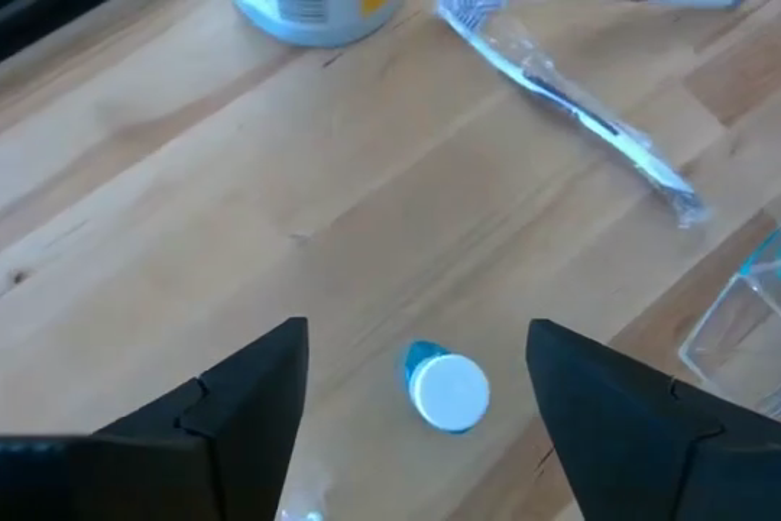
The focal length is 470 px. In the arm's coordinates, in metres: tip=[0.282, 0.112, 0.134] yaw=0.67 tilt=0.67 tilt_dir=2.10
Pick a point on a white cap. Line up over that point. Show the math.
White cap: at (450, 391)
Where the gripper would land: (367, 384)
Gap right in the picture ≈ 0.017 m
Gap up in the picture ≈ -0.008 m
Picture right, in the arm's axes = (cos(yaw), sin(yaw)) = (cos(0.67), sin(0.67)) = (0.784, 0.621)
Picture up, in the arm's axes = (-sin(yaw), cos(yaw)) = (-0.621, 0.784)
Move = gap right · picture right + gap up · picture up = 0.017 · (0.784, 0.621) + (-0.008) · (-0.621, 0.784) = (0.018, 0.004) m
Goal = tip + move = (0.282, 0.112) + (0.018, 0.004) = (0.300, 0.116) m
Length of the move = √(0.018² + 0.004²) = 0.018 m
Lined up before the move (within 0.02 m)? 0.018 < 0.02, so yes
